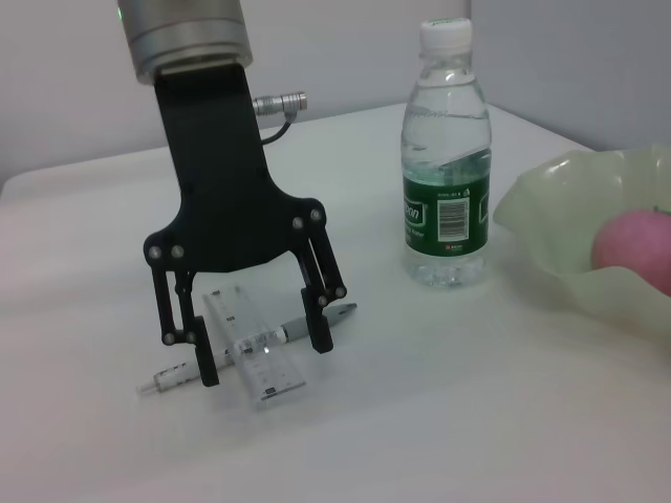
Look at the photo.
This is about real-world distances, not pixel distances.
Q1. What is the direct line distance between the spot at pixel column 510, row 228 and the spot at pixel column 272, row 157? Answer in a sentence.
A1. A string stretched from the spot at pixel column 510, row 228 to the spot at pixel column 272, row 157 would measure 14.6 in.

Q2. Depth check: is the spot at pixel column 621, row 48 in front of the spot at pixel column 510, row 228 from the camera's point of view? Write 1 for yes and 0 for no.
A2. 0

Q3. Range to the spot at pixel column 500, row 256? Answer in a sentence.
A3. From the viewpoint of this photo, the spot at pixel column 500, row 256 is 19.2 in away.

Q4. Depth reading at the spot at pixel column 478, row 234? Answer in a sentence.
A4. The depth of the spot at pixel column 478, row 234 is 17.0 in.

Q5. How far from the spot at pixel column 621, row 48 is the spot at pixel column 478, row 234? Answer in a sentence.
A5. The segment joining the spot at pixel column 478, row 234 and the spot at pixel column 621, row 48 has a length of 11.9 in.

